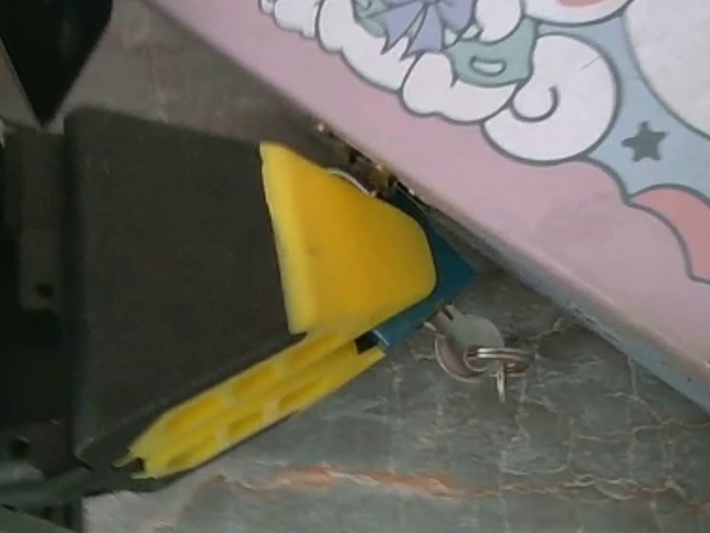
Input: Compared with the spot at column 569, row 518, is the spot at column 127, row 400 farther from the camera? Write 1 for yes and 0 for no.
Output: 0
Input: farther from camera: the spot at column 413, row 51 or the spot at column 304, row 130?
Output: the spot at column 304, row 130
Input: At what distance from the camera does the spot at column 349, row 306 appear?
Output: about 124mm
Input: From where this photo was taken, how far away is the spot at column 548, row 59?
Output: about 115mm
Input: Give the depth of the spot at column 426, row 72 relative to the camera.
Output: about 125mm
